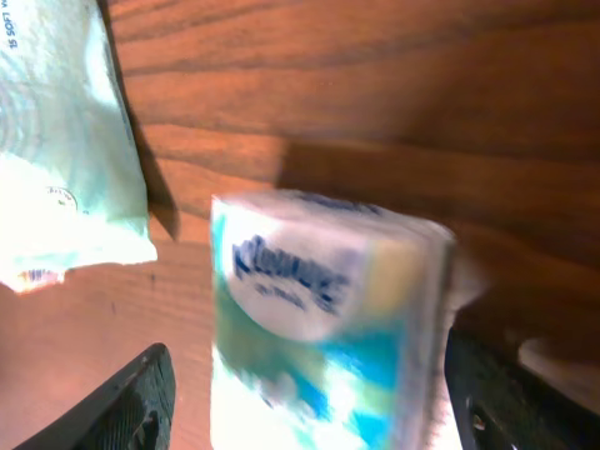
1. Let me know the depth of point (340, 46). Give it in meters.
0.100 meters
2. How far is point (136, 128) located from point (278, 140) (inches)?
2.6 inches
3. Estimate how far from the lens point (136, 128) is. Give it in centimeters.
15.2 centimeters
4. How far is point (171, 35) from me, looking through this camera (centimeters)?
13.2 centimeters
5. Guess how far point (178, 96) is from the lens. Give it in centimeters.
13.6 centimeters
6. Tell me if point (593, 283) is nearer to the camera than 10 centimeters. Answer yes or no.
yes
